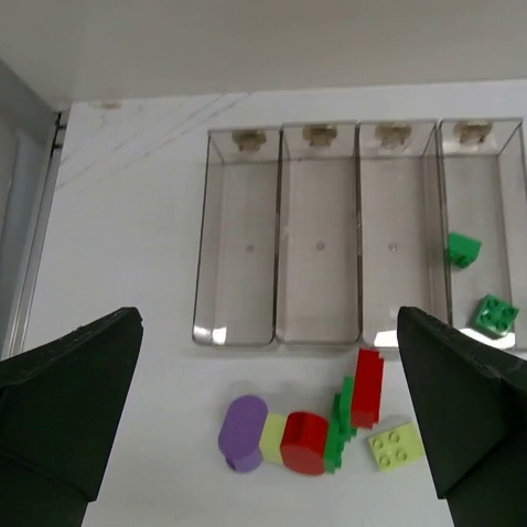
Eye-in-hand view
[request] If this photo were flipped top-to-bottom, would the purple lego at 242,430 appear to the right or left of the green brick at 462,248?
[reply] left
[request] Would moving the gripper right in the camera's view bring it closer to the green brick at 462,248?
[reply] yes
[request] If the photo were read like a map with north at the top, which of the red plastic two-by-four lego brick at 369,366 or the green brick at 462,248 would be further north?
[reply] the green brick
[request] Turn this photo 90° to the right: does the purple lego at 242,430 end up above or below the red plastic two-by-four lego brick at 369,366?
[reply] above
